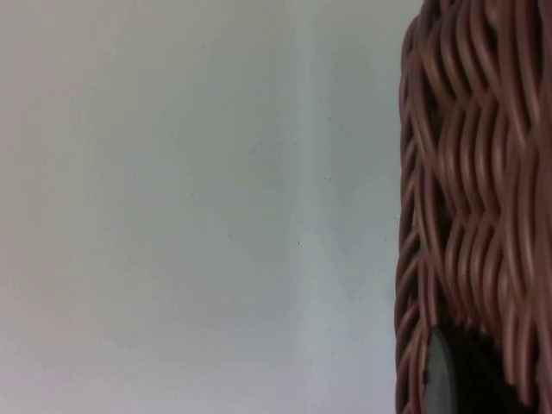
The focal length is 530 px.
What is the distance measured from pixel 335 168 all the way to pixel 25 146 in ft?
0.73

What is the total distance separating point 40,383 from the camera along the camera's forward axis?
0.33m

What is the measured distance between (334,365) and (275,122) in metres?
0.20

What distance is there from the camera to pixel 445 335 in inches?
4.27

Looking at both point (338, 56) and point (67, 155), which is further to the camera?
point (338, 56)

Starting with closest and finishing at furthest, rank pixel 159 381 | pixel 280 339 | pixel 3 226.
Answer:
pixel 3 226, pixel 159 381, pixel 280 339

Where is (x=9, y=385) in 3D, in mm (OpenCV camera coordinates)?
(-164, 102, 324)

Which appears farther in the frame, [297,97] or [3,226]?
[297,97]

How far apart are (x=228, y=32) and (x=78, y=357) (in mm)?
246

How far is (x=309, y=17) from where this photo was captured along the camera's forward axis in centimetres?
41.5

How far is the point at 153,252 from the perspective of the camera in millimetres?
362

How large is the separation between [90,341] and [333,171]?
218mm

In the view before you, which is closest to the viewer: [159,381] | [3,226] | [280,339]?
[3,226]

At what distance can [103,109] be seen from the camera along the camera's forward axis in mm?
348

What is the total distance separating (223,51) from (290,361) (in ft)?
0.78

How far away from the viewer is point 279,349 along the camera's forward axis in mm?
403

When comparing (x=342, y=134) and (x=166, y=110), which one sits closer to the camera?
(x=166, y=110)

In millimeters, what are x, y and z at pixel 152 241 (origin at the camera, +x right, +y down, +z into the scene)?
(-87, 17, 362)

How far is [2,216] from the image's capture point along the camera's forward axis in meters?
0.32

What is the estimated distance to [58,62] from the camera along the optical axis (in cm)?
33.6

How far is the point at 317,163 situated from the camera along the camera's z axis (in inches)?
16.46

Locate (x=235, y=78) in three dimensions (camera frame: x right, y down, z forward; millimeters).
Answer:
(-32, -101, 388)

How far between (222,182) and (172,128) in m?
0.05
